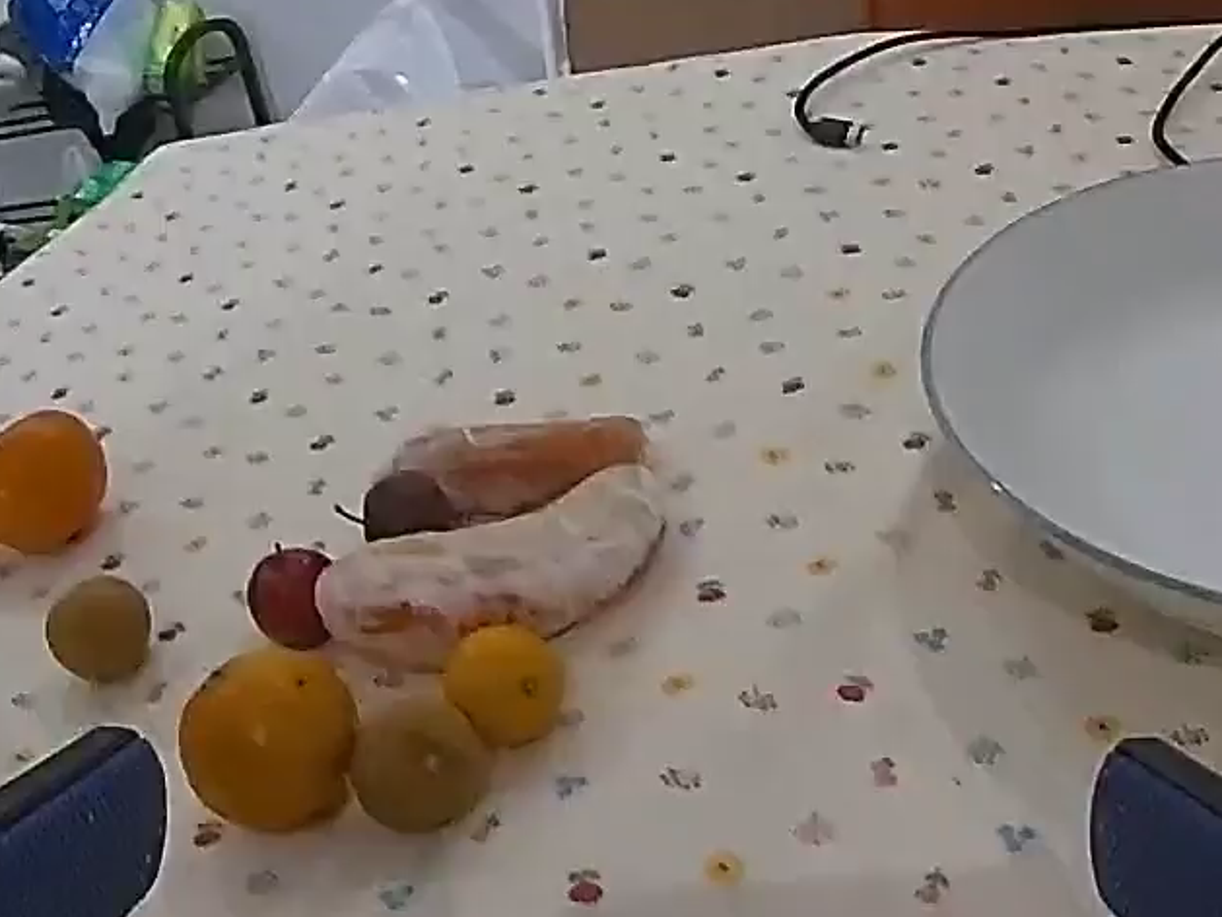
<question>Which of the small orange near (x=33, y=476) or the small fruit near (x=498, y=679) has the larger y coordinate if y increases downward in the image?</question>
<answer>the small fruit</answer>
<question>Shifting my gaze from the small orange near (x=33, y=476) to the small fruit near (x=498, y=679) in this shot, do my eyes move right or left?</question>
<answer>right</answer>
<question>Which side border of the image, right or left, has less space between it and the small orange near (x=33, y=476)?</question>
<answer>left</answer>
